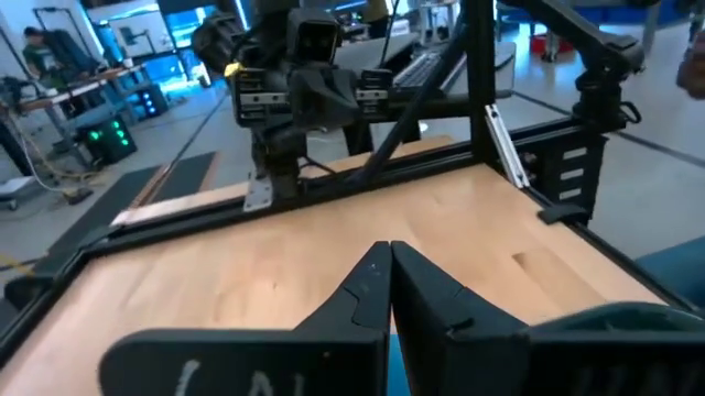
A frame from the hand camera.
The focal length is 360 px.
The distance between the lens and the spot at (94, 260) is 61 cm.
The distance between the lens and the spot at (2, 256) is 248 cm.
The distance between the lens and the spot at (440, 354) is 6 cm.
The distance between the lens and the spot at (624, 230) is 166 cm.
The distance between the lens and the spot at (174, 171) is 343 cm.
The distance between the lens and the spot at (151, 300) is 48 cm.
